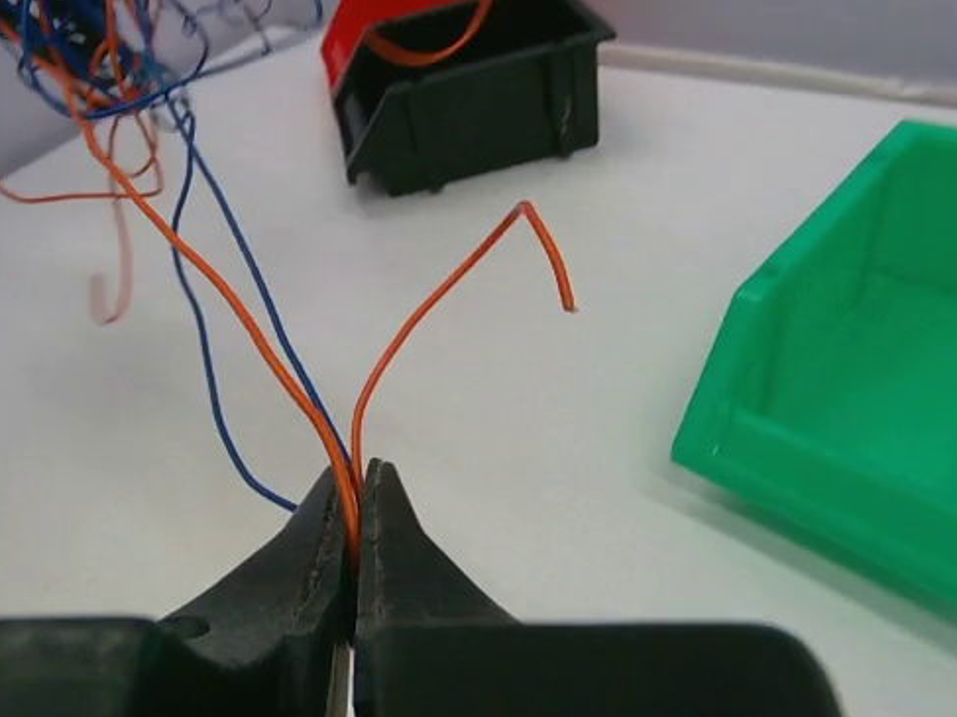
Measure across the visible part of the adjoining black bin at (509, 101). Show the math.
Real span ~ 18.2 cm
Opposite edges: (338, 126), (596, 56)
Span in pixels = sqrt((596 - 338)**2 + (126 - 56)**2) = 267 px
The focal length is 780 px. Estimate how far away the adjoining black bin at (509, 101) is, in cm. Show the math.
Depth = focal length * real span / span in pixels = 780 * 18.2 / 267 = 53.2 cm
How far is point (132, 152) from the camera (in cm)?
67.7
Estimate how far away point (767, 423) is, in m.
0.266
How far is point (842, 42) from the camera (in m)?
0.525
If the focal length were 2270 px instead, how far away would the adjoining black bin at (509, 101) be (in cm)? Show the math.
Depth = focal length * real span / span in pixels = 2270 * 18.2 / 267 = 154.7 cm
